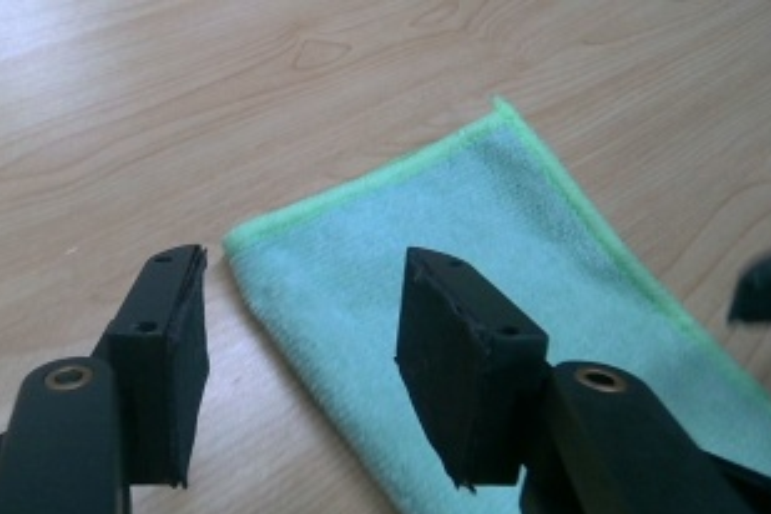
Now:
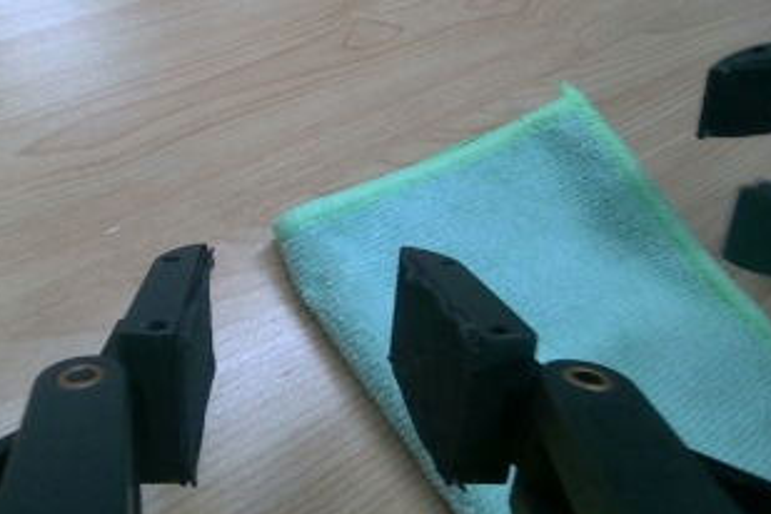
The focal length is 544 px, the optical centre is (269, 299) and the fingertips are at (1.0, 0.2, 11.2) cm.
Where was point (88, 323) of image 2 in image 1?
[48, 340]
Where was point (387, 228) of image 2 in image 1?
[330, 240]
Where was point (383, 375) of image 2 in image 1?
[323, 379]
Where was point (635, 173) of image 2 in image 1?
[562, 180]
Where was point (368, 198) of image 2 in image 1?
[311, 212]
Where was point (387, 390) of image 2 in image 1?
[328, 393]
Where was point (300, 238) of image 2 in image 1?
[246, 253]
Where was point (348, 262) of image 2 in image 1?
[292, 274]
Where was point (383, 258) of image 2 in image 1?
[325, 268]
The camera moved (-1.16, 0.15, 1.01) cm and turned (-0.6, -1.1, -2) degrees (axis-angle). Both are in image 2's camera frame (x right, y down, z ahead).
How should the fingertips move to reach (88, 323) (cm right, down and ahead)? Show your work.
Same point in image 1: (48, 340)
Lens distortion: small
With the camera's turn undone = (48, 340) rotated by (0.6, 1.1, 2) degrees = (59, 326)
Disparity in x = 59 - 88 = -29 px
Pixels from centre = 59 - 269 = -210 px
Depth = (focal length * move right - pixels from centre * move ahead) / disparity = (544 * (-1.16) - (-210) * 1.01) / (-29) = (-631.04 - (-212.1)) / (-29) = -418.94 / (-29) = 14.4 cm
Right of the camera = (x - centre x) * depth / focal length = (88 - 269) * 14.4 / 544 = -4.8 cm
Down from the camera = (y - centre y) * depth / focal length = (323 - 299) * 14.4 / 544 = 0.6 cm
Offset = (right, down, depth) - fingertips = (-4.8, 0.6, 14.4) - (1.0, 0.2, 11.2) = (-5.8, 0.4, 3.2) cm
Between the fingers? no
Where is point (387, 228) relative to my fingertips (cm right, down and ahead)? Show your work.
Same point in image 1: (330, 240)
Lens distortion: small
With the camera's turn undone = (330, 240) rotated by (0.6, 1.1, 2) degrees = (343, 236)
Disparity in x = 343 - 387 = -44 px
Pixels from centre = 343 - 269 = 74 px
Depth = (focal length * move right - pixels from centre * move ahead) / disparity = (544 * (-1.16) - 74 * 1.01) / (-44) = (-631.04 - 74.74) / (-44) = -705.78 / (-44) = 16.0 cm
Right of the camera = (x - centre x) * depth / focal length = (387 - 269) * 16.0 / 544 = 3.5 cm
Down from the camera = (y - centre y) * depth / focal length = (228 - 299) * 16.0 / 544 = -2.1 cm
Offset = (right, down, depth) - fingertips = (3.5, -2.1, 16.0) - (1.0, 0.2, 11.2) = (2.5, -2.3, 4.8) cm
Between the fingers? no
